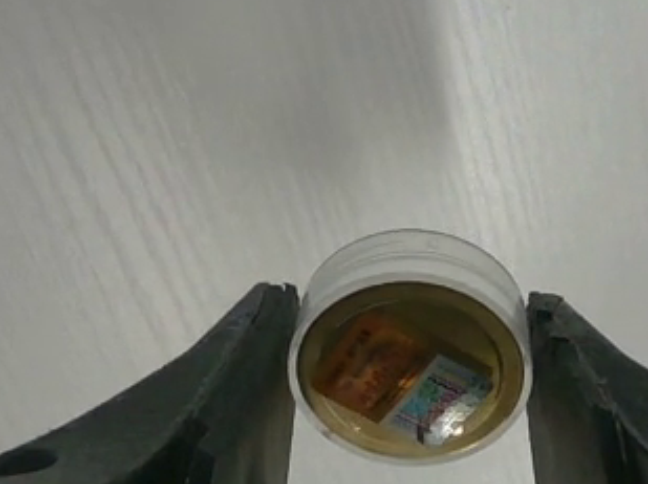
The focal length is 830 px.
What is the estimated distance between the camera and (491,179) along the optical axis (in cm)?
20.0

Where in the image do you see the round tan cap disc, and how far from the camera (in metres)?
(412, 374), 0.131 metres

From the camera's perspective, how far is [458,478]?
0.240 metres

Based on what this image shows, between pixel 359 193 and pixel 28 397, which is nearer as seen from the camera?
pixel 359 193

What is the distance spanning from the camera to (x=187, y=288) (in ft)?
0.695

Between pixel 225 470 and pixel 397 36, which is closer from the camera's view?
pixel 225 470

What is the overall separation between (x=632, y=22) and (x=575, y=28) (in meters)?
0.014

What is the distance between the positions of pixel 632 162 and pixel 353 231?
72 mm

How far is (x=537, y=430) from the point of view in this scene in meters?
0.128

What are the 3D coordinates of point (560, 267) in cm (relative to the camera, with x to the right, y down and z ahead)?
(6.2, 0.7, 21.1)

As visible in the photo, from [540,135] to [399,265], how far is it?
8.5cm

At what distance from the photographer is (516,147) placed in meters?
0.197

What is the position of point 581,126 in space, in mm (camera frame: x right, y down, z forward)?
(63, -28, 194)

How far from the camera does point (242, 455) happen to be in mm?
100

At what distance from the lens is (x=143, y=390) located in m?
0.099

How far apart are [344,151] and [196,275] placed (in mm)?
49

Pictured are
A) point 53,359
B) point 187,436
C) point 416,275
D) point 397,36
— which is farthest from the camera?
point 53,359

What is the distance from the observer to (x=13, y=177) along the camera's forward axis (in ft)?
0.655
